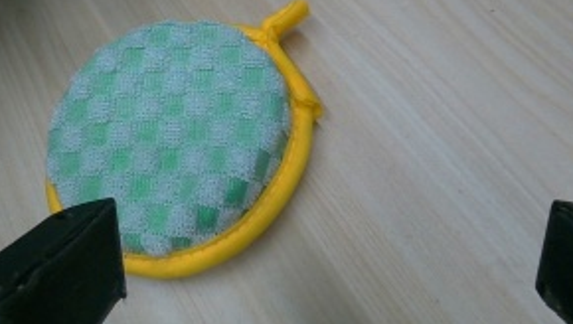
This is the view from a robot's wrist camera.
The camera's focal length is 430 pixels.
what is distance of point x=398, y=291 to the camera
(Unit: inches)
~6.8 inches
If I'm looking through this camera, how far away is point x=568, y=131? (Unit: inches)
~7.4 inches
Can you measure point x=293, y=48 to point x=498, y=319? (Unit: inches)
~6.0 inches
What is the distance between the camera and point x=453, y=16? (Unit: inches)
~8.5 inches
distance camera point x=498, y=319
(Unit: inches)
~6.4 inches
